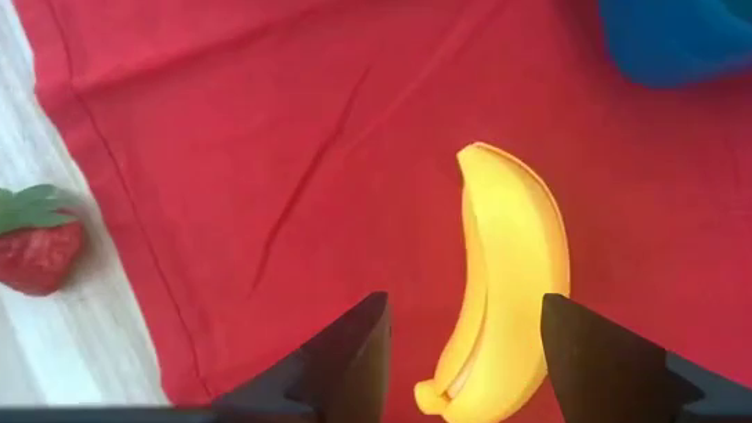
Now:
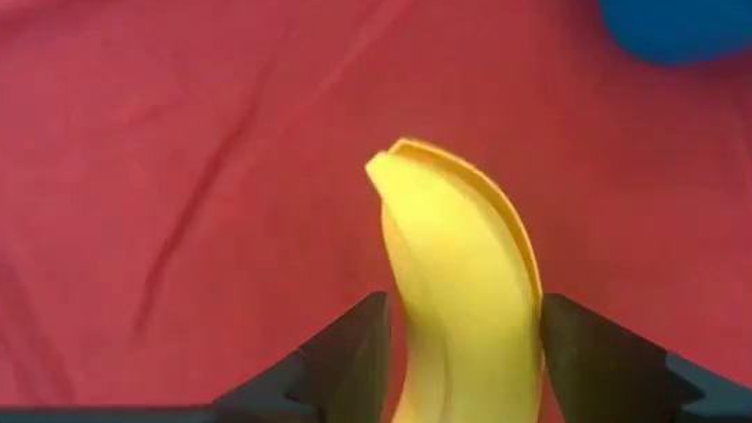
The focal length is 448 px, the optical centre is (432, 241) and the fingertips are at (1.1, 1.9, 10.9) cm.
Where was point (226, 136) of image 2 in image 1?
[325, 138]
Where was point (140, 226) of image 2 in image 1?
[260, 206]
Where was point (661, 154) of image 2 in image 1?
[658, 163]
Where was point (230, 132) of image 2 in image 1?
[328, 135]
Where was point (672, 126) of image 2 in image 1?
[667, 141]
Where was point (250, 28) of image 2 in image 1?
[344, 59]
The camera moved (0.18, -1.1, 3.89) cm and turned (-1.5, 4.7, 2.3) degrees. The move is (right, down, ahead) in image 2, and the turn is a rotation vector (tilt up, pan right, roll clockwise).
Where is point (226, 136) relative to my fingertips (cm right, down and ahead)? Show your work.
Same point in image 1: (325, 138)
Lens distortion: small
Corrected for the turn = (325, 138) rotated by (1.5, -4.7, -2.3) degrees = (280, 128)
Shift in x = 280 - 226 = 54 px
Pixels from centre = 280 - 432 = -152 px
Depth = (focal length * move right - pixels from centre * move ahead) / shift = (448 * 0.18 - (-152) * 3.89) / 54 = (80.64 - (-591.28)) / 54 = 671.92 / 54 = 12.4 cm
Right of the camera = (x - centre x) * depth / focal length = (226 - 432) * 12.4 / 448 = -5.7 cm
Down from the camera = (y - centre y) * depth / focal length = (136 - 241) * 12.4 / 448 = -2.9 cm
Offset = (right, down, depth) - fingertips = (-5.7, -2.9, 12.4) - (1.1, 1.9, 10.9) = (-6.8, -4.8, 1.5) cm
Would the fingertips close on that exact spot? no
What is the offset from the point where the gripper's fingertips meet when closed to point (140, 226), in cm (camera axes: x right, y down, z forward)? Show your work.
Same point in image 1: (260, 206)
Lens distortion: small
Corrected for the turn = (260, 206) rotated by (1.5, -4.7, -2.3) degrees = (214, 201)
Shift in x = 214 - 140 = 74 px
Pixels from centre = 214 - 432 = -218 px
Depth = (focal length * move right - pixels from centre * move ahead) / shift = (448 * 0.18 - (-218) * 3.89) / 74 = (80.64 - (-848.02)) / 74 = 928.66 / 74 = 12.5 cm
Right of the camera = (x - centre x) * depth / focal length = (140 - 432) * 12.5 / 448 = -8.1 cm
Down from the camera = (y - centre y) * depth / focal length = (226 - 241) * 12.5 / 448 = -0.4 cm
Offset = (right, down, depth) - fingertips = (-8.1, -0.4, 12.5) - (1.1, 1.9, 10.9) = (-9.2, -2.3, 1.6) cm
Would the fingertips close on that exact spot? no
